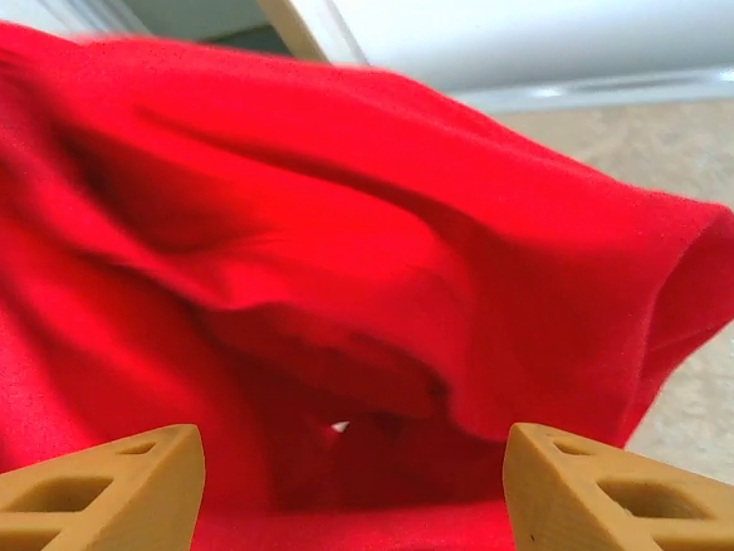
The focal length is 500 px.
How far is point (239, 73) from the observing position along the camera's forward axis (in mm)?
98

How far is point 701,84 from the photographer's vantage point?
457mm

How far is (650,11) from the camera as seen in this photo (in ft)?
1.606

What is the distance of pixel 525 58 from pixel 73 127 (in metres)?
0.606

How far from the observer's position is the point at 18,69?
94mm

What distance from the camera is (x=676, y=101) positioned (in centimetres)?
45.7

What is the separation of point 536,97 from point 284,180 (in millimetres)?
514

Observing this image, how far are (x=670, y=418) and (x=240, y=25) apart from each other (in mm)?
3192

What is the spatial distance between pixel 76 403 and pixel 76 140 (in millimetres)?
54

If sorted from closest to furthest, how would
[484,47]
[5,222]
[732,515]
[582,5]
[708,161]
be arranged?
[732,515] → [5,222] → [708,161] → [582,5] → [484,47]

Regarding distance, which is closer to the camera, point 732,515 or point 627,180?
point 732,515

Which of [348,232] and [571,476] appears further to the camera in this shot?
[348,232]

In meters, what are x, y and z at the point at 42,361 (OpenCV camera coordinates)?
(-0.065, 0.017, 0.097)

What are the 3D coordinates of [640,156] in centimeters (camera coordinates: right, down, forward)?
(24.4, -10.6, 44.7)

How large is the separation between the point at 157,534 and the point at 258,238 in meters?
0.059

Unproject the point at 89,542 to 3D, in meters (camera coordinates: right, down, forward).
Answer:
(-0.032, 0.031, 0.057)

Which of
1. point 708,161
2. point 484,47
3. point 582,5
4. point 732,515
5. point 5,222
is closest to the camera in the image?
point 732,515

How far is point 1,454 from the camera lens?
9.6cm

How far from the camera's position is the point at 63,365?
0.323 ft

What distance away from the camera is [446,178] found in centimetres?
10.6

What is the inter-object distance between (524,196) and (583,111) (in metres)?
0.458

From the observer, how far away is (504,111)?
1.816 feet

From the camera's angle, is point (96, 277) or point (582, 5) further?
point (582, 5)
